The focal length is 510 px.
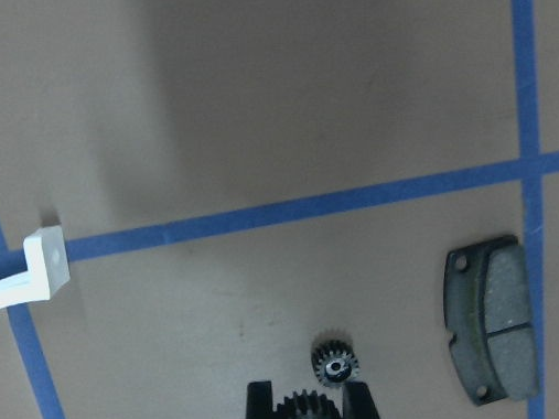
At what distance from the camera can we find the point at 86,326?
214 millimetres

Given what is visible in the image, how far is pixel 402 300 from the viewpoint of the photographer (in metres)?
0.237

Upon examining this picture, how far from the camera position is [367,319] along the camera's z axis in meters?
0.236

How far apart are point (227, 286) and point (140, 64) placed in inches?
3.82

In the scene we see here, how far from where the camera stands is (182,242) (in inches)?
8.38

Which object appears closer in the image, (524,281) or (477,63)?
(477,63)

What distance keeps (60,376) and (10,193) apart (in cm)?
8.3

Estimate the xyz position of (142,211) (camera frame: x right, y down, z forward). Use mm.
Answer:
(-56, 1, 206)

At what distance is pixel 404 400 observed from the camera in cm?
25.1

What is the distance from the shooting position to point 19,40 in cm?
18.4

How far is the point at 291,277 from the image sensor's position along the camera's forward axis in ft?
0.738

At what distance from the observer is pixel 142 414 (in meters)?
0.229

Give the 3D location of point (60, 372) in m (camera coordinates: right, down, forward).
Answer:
(-0.096, 0.071, 0.218)

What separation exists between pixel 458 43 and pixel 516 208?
7.9 centimetres

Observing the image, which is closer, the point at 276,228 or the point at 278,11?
the point at 278,11

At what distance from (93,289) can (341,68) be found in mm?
136

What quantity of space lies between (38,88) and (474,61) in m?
0.173

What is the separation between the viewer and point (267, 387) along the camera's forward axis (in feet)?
0.493

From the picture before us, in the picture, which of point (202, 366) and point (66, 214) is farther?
point (202, 366)

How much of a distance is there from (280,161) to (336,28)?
0.056m

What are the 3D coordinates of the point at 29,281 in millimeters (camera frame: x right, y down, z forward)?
(-97, 28, 195)
